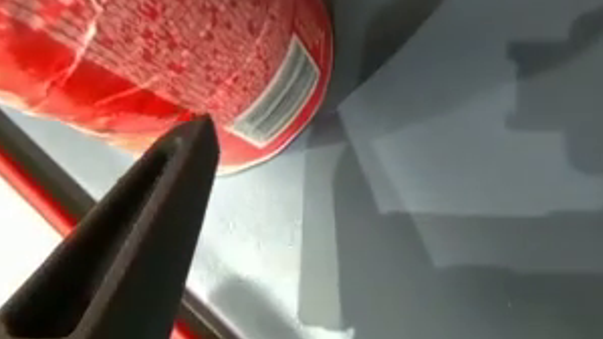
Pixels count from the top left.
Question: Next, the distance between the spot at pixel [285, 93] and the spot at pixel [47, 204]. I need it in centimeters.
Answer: About 8.6 cm.

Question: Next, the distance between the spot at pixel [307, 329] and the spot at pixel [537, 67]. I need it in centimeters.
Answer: About 10.2 cm.

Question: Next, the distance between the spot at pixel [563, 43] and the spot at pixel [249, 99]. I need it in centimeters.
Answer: About 9.6 cm.

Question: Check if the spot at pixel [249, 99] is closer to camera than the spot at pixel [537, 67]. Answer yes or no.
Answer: yes

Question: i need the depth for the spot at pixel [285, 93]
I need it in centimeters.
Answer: Its depth is about 17.6 cm.

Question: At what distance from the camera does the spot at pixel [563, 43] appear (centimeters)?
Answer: Roughly 18.9 cm from the viewpoint.

